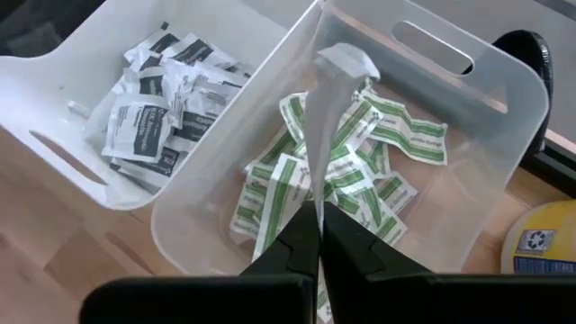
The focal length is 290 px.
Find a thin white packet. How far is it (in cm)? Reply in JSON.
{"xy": [139, 127], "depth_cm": 20.5}
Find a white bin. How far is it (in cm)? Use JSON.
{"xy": [75, 75], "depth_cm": 21.2}
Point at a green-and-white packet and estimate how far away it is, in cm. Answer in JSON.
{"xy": [417, 135], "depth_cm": 22.5}
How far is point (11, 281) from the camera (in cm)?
21.0
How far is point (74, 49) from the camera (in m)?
0.20
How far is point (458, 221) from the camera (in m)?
0.22
